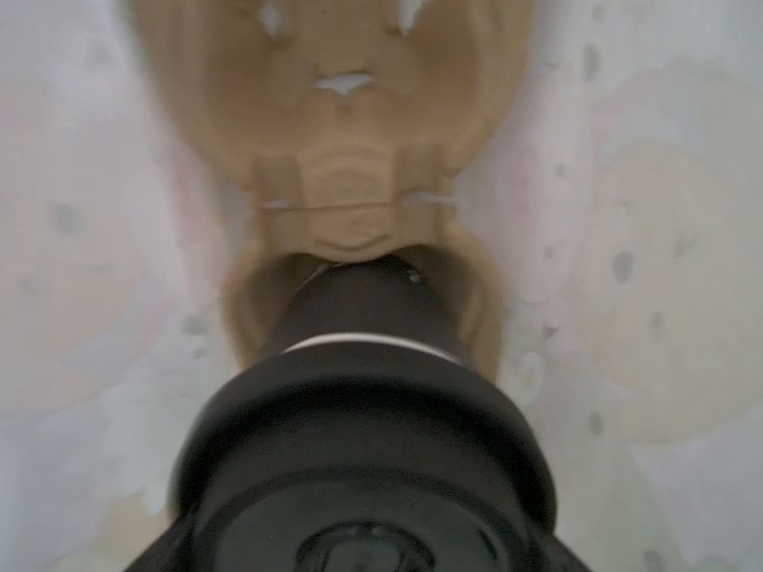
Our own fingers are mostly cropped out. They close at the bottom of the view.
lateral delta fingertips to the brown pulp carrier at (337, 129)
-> 6mm to the left
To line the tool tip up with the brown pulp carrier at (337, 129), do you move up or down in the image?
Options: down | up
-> up
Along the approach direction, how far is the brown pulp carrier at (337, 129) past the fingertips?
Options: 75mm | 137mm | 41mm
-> 75mm
